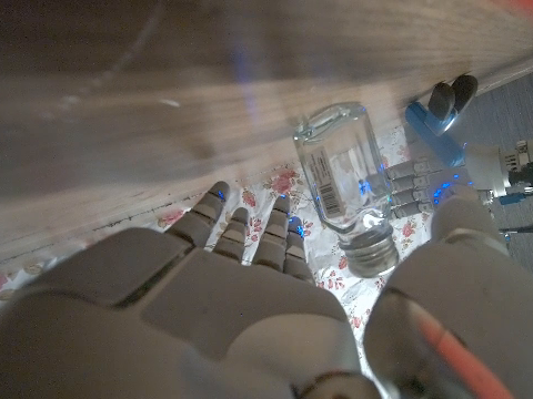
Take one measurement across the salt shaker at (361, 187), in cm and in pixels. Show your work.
Actual size ≈ 4.8 cm
Edges: (314, 203), (389, 179)
Apparent size = sqrt((389 - 314)^2 + (203 - 179)^2) = 79 px
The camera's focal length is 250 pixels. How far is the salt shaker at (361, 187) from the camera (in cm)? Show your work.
Depth = focal length * actual size / apparent size = 250 * 4.8 / 79 = 15.2 cm
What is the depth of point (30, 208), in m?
0.11
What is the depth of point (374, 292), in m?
0.80
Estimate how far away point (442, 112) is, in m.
0.21
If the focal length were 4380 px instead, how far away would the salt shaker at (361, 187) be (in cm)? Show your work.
Depth = focal length * actual size / apparent size = 4380 * 4.8 / 79 = 266.1 cm
